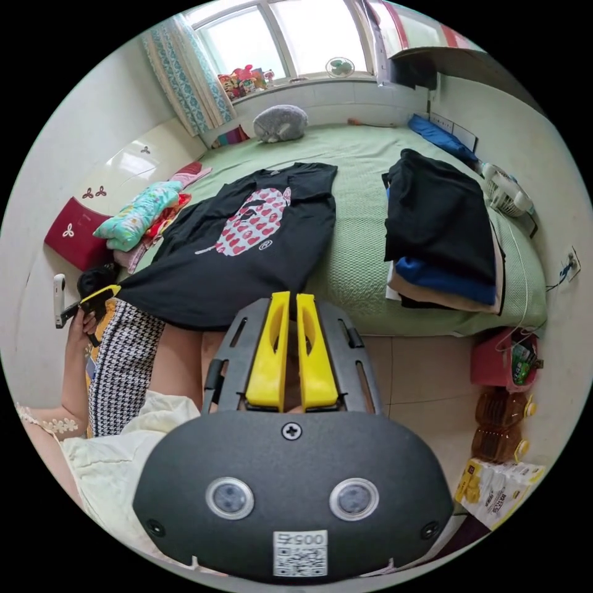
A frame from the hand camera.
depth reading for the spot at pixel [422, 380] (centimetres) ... 59.1
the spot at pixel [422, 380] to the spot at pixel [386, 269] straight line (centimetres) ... 60.9
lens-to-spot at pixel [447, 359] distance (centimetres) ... 59.3
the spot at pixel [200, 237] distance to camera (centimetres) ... 54.9
